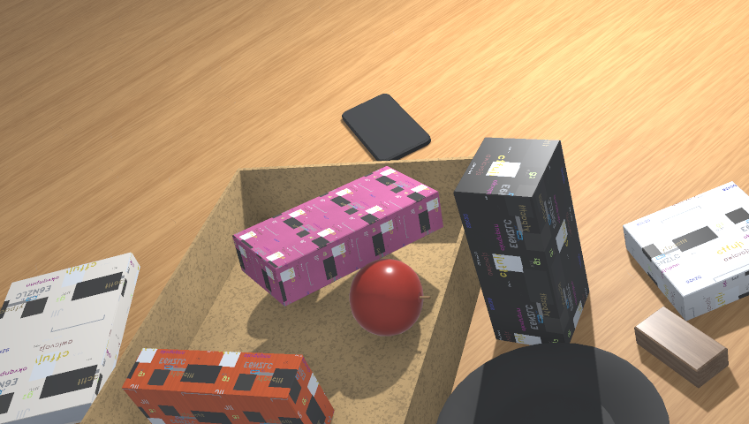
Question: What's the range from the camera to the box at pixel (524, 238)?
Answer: 734mm

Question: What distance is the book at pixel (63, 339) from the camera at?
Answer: 984mm

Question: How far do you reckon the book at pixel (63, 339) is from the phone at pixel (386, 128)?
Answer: 462mm

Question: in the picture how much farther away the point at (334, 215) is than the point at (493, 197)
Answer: 156mm

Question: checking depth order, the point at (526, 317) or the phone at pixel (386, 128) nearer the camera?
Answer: the point at (526, 317)

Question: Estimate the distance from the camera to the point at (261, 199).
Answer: 1071mm

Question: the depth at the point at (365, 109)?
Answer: 1205mm

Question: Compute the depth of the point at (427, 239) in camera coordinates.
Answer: 973mm

